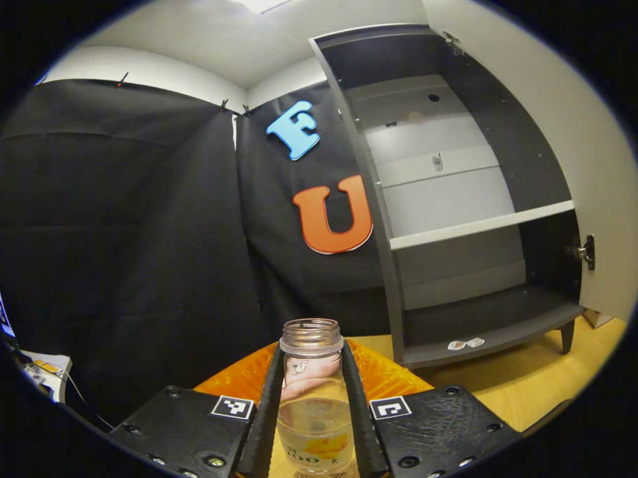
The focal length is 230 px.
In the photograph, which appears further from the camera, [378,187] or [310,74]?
[310,74]

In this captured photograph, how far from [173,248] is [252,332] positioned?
469 millimetres

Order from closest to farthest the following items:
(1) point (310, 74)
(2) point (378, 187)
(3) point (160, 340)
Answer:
(2) point (378, 187), (3) point (160, 340), (1) point (310, 74)

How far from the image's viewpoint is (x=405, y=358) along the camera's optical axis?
0.271 meters

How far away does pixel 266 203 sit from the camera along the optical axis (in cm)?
89.1

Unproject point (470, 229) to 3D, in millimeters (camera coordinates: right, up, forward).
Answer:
(188, 14, 237)

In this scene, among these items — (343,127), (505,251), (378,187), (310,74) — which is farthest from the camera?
(310,74)

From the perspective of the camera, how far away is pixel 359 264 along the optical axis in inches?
28.41

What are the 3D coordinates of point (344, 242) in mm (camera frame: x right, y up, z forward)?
(86, -13, 745)

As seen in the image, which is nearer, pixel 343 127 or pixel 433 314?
pixel 433 314

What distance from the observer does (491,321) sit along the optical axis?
0.289 m

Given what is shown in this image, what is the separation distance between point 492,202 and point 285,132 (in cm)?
87.7

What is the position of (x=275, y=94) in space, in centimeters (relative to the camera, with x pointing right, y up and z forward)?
(-34.4, 129.4, 142.5)

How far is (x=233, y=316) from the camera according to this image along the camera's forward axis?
763 mm

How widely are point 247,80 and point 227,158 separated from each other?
4.586ft

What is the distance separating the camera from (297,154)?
88.5 centimetres

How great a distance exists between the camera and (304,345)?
102 millimetres

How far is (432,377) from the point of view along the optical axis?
335 mm

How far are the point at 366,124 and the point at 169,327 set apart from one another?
958 millimetres

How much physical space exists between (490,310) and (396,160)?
0.466 meters

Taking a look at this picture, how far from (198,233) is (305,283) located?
17.52 inches

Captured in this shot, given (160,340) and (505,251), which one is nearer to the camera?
(505,251)

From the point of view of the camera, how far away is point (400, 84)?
0.532 m
